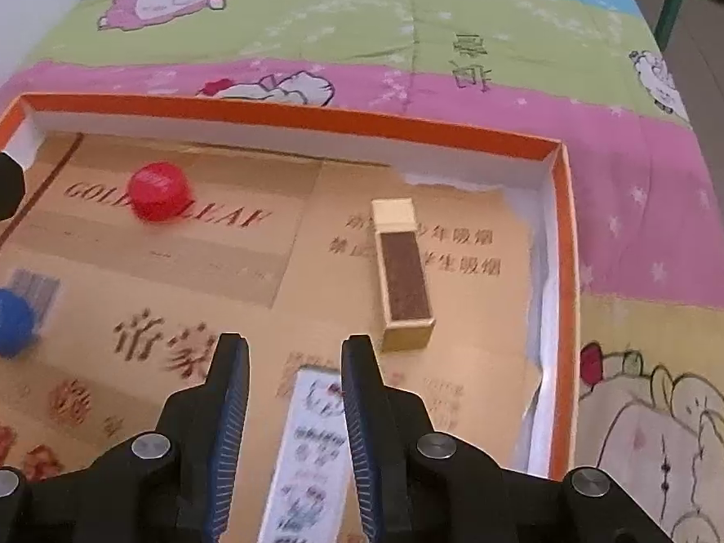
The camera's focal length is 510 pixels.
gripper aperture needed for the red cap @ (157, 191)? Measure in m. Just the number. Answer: 0.032
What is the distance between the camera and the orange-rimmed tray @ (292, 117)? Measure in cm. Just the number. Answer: 23.5
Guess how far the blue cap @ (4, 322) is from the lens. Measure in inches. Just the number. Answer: 7.6
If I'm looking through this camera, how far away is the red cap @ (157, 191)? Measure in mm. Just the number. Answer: 233
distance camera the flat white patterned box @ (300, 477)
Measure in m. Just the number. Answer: 0.151
